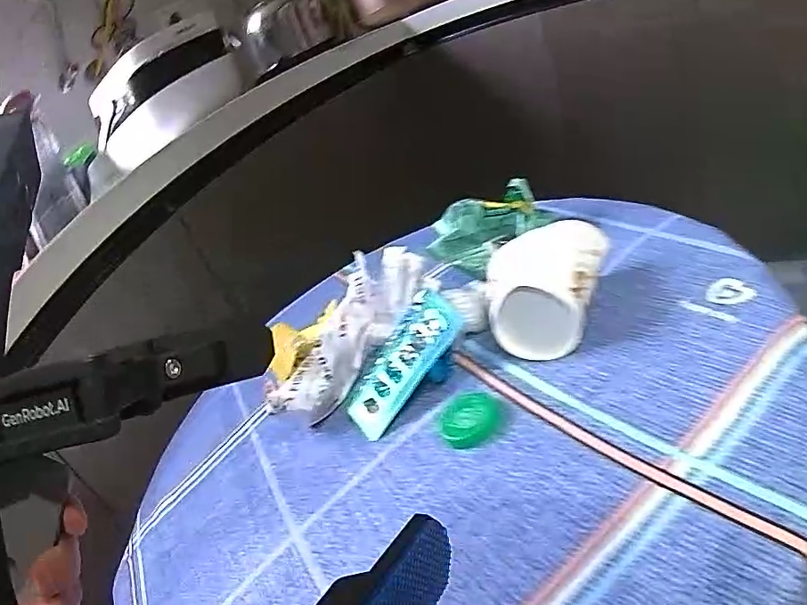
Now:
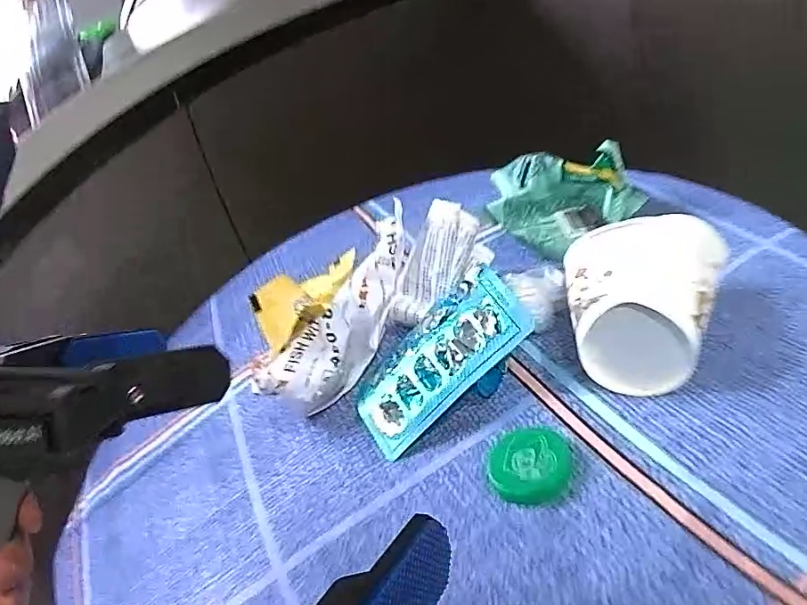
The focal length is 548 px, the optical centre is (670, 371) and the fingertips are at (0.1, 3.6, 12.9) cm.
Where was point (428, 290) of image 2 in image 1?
[391, 315]
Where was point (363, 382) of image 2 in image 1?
[351, 393]
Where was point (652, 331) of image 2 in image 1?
[542, 305]
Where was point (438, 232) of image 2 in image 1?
[392, 270]
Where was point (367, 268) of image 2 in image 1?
[344, 307]
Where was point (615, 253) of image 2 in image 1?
[516, 258]
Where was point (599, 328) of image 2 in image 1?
[507, 312]
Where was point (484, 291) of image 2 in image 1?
[428, 306]
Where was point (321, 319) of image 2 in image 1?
[313, 349]
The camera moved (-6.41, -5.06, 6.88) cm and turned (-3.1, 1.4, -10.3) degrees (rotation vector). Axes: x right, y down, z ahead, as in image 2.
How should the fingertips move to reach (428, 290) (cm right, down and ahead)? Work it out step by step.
Match in image 1: (391, 315)
Lens distortion: too large to triangulate
Depth by eye ≈ 28.5 cm
Right of the camera ≈ -13.6 cm
Down from the camera ≈ -4.6 cm
From the fingertips = (right, down, depth) − fingertips = (-13.6, -4.6, 28.5) − (0.1, 3.6, 12.9) = (-13.7, -8.2, 15.6) cm
Between the fingers? no
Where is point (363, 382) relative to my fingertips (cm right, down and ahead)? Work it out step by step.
Match in image 1: (351, 393)
Lens distortion: too large to triangulate
Depth by eye ≈ 26.8 cm
Right of the camera ≈ -16.9 cm
Down from the camera ≈ 0.6 cm
From the fingertips = (right, down, depth) − fingertips = (-16.9, 0.6, 26.8) − (0.1, 3.6, 12.9) = (-17.0, -3.0, 13.9) cm
Between the fingers? no
